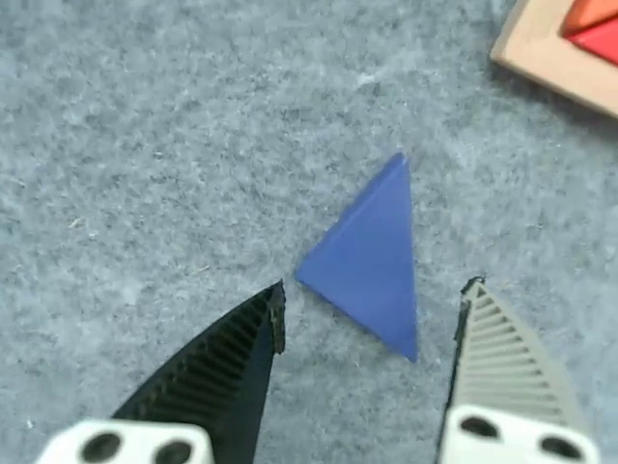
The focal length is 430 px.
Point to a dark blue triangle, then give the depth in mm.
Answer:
[372,262], 129 mm

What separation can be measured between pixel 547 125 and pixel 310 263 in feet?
0.251

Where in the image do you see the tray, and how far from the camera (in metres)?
[550, 58], 0.106 metres

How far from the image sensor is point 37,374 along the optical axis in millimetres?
153

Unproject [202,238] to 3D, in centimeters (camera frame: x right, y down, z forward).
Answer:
(-3.3, 0.2, 13.4)

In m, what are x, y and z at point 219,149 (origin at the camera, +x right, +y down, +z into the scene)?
(-0.025, -0.024, 0.125)

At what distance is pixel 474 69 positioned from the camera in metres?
0.115

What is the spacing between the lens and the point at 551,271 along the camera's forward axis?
5.27 inches

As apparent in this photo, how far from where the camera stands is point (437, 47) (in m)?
0.114

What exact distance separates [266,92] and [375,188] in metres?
0.040

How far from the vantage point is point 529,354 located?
3.62 inches

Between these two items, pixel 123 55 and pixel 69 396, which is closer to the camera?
pixel 123 55

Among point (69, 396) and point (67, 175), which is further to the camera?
point (69, 396)

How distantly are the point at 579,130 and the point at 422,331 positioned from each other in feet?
0.243

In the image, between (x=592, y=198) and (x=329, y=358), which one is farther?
(x=329, y=358)

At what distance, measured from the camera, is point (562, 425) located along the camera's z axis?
74mm

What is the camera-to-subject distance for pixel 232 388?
0.090 metres

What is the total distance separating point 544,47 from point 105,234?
13.1 cm

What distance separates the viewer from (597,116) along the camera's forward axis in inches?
4.66
